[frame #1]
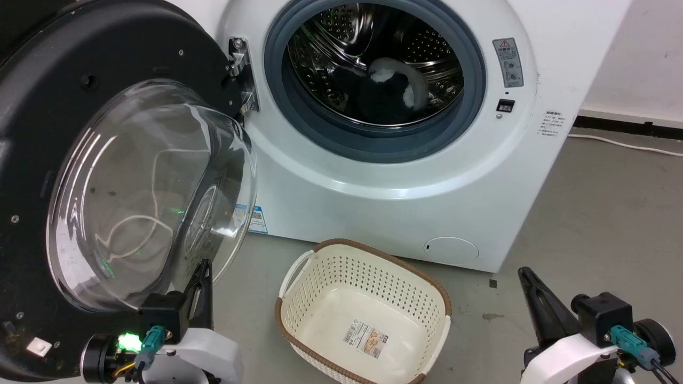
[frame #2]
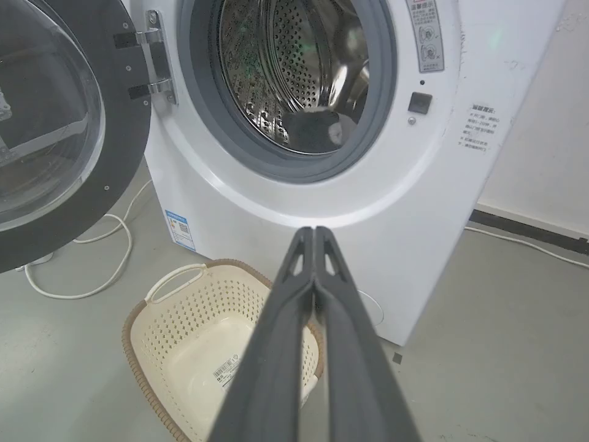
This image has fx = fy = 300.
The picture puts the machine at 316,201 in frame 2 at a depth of 505 millimetres.
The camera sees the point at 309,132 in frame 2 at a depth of 574 millimetres.
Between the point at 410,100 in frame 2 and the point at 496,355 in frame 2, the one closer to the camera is the point at 410,100 in frame 2.
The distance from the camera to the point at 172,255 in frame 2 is 813 millimetres.
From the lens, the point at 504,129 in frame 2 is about 299 millimetres away.
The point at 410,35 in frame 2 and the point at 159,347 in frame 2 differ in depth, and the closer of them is the point at 410,35 in frame 2.
